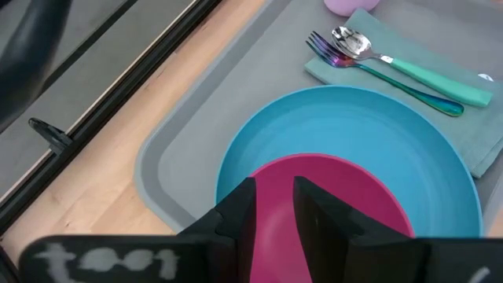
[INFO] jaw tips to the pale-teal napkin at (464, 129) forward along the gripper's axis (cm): 17.6
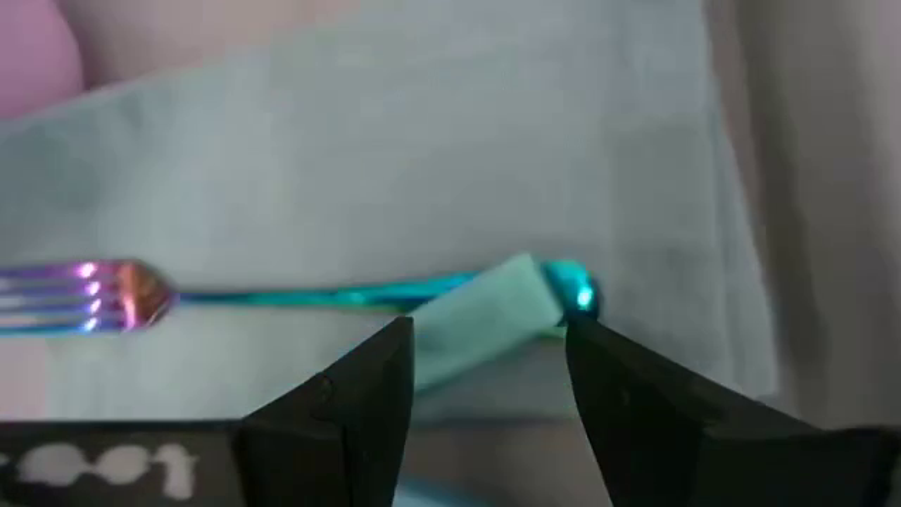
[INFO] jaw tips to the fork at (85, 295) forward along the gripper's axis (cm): 4.7
